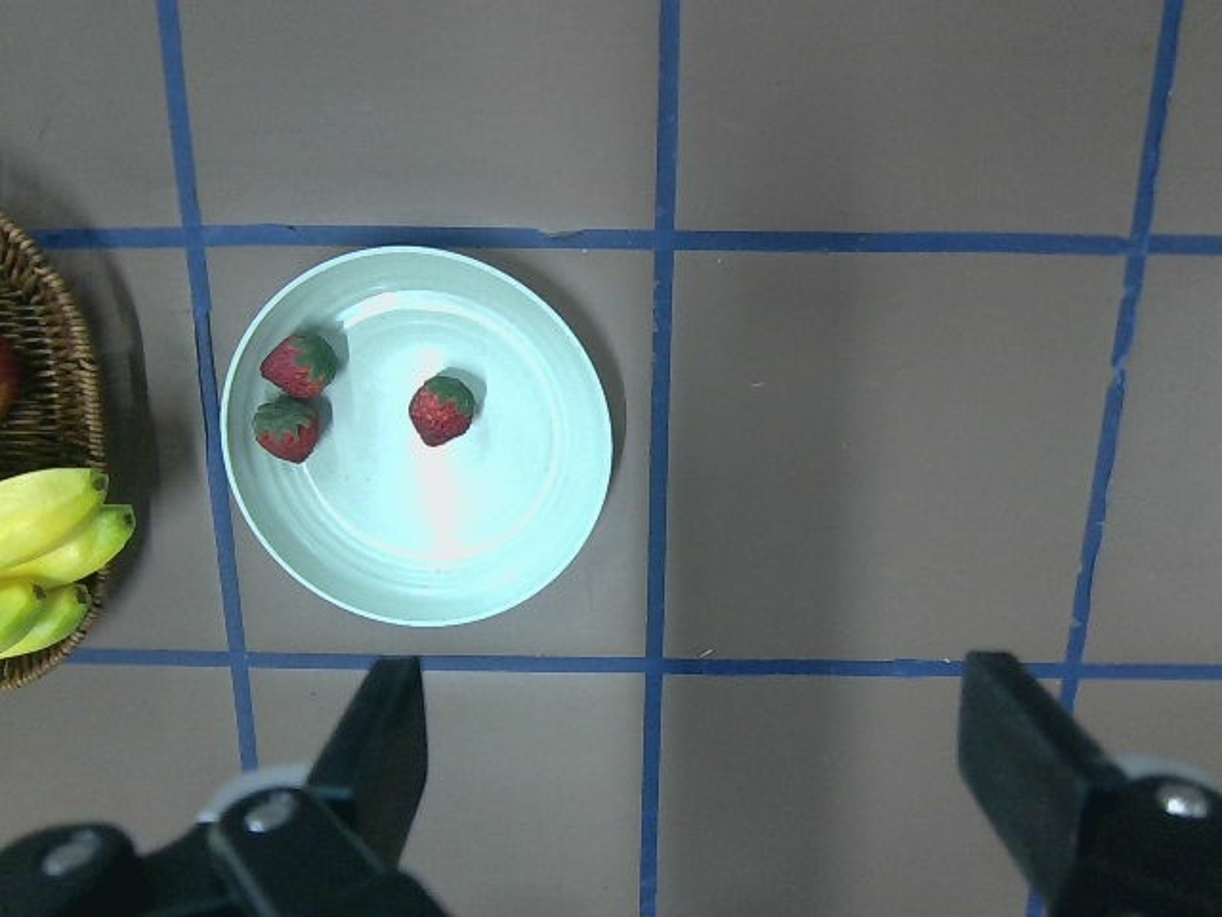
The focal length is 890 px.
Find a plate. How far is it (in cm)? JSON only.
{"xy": [499, 554], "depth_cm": 48.2}
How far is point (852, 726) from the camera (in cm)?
52.0
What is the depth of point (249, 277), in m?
0.46
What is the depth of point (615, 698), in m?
0.52
